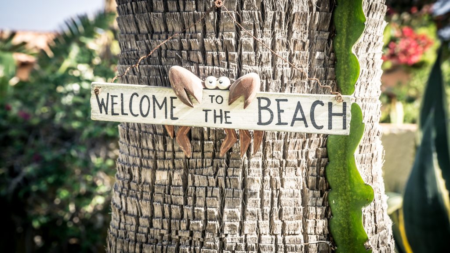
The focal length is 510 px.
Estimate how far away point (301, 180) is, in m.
0.812
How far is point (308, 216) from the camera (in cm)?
81.6
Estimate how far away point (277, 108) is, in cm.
76.6
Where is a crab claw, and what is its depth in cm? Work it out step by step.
Position in the image: (185, 84)
Edge pixels: (171, 67), (199, 102)
Size in the image = √((199 − 171)² + (102 − 67)²) = 45 px
True size ≈ 6.7 cm
Depth = focal length × true size ÷ size in the image = 510 × 6.7 ÷ 45 = 75.9 cm
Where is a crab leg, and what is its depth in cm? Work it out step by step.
Position in the image: (184, 140)
Edge pixels: (182, 126), (187, 157)
Size in the image = √((187 − 182)² + (157 − 126)²) = 31 px
True size ≈ 4.9 cm
Depth = focal length × true size ÷ size in the image = 510 × 4.9 ÷ 31 = 80.6 cm
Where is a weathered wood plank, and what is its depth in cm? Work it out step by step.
Position in the image: (220, 109)
Edge pixels: (90, 102), (350, 116)
Size in the image = √((350 − 90)² + (116 − 102)²) = 260 px
True size ≈ 38.9 cm
Depth = focal length × true size ÷ size in the image = 510 × 38.9 ÷ 260 = 76.3 cm
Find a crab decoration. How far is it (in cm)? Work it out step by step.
Position in the image: (212, 83)
Edge pixels: (168, 75), (262, 136)
Size in the image = √((262 − 168)² + (136 − 75)²) = 112 px
True size ≈ 16.7 cm
Depth = focal length × true size ÷ size in the image = 510 × 16.7 ÷ 112 = 76.0 cm
